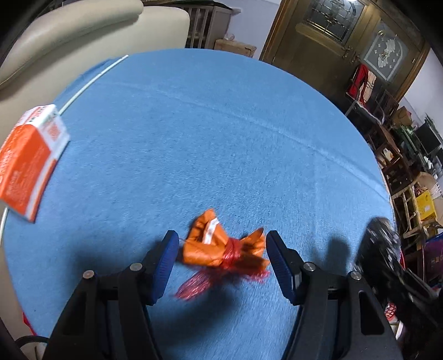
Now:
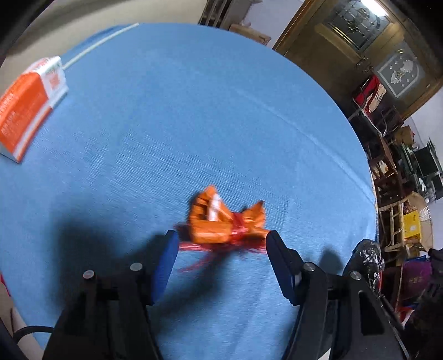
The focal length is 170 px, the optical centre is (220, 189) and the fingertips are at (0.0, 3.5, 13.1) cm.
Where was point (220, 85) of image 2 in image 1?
[216, 110]
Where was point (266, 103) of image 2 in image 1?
[263, 120]
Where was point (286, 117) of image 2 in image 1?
[286, 130]
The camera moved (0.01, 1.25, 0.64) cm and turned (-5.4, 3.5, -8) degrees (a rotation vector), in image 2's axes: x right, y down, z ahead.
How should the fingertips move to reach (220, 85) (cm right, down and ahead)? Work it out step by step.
Same point in image 1: (216, 110)
Lens distortion: too large to triangulate
Estimated depth ~ 22.5 cm
Right of the camera ~ -0.1 cm
Down from the camera ~ -15.8 cm
Offset = (right, down, depth) - fingertips = (-0.1, -15.8, 22.5) - (0.0, 3.5, 13.1) = (-0.1, -19.3, 9.4) cm
Would the fingertips close on that exact spot? no
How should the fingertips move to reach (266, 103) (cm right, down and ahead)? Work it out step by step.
Same point in image 1: (263, 120)
Lens distortion: too large to triangulate
Estimated depth ~ 24.5 cm
Right of the camera ~ 7.4 cm
Down from the camera ~ -14.0 cm
Offset = (right, down, depth) - fingertips = (7.4, -14.0, 24.5) - (0.0, 3.5, 13.1) = (7.4, -17.5, 11.4) cm
Would the fingertips close on that exact spot? no
